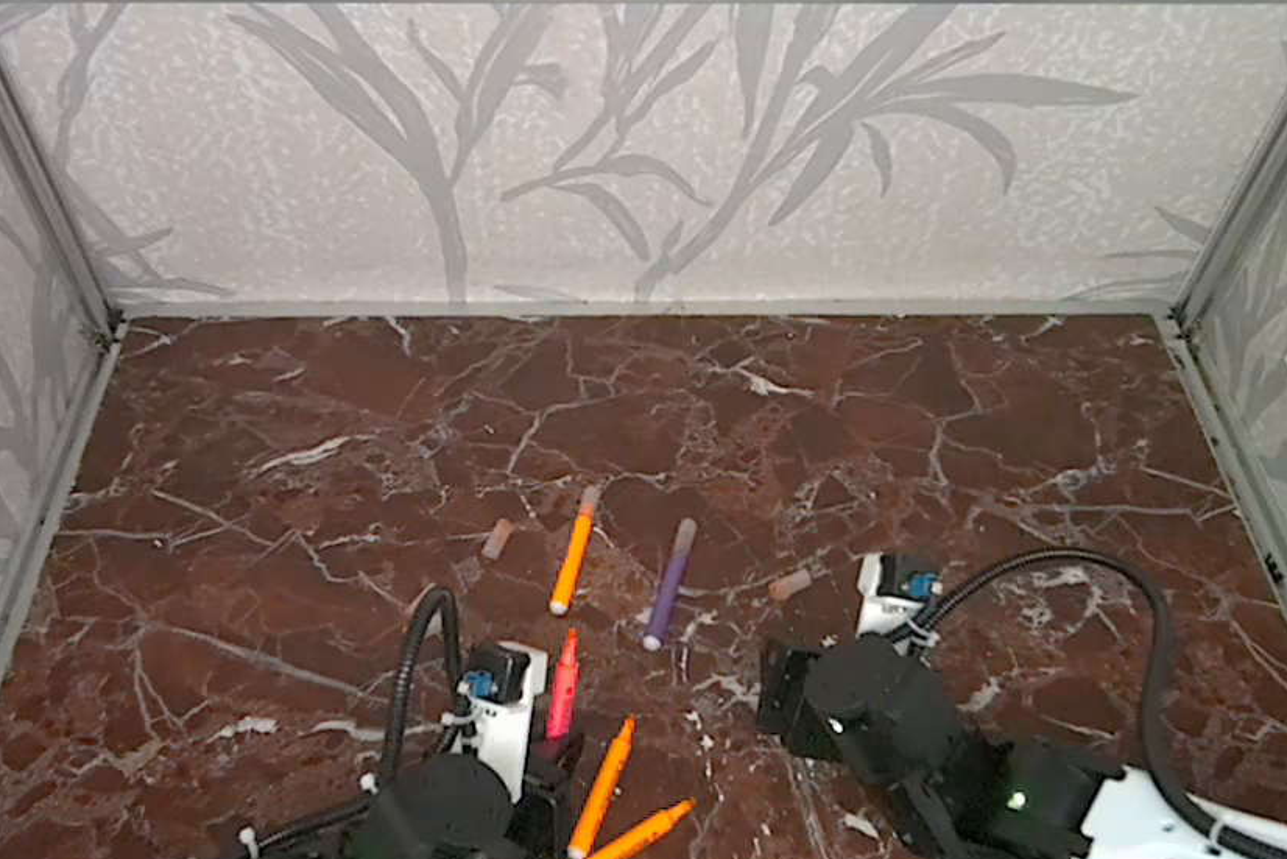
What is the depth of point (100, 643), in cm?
98.9
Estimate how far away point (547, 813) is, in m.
0.698
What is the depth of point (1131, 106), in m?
1.098
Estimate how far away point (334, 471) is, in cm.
110.7
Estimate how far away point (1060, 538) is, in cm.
105.8
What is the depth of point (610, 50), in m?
1.052
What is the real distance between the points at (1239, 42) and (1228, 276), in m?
0.266
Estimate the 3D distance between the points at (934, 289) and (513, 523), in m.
0.552
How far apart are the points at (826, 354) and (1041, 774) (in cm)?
65.5
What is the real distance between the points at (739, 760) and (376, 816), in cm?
39.9
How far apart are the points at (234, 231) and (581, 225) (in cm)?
36.3
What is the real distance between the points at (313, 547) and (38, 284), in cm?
41.4
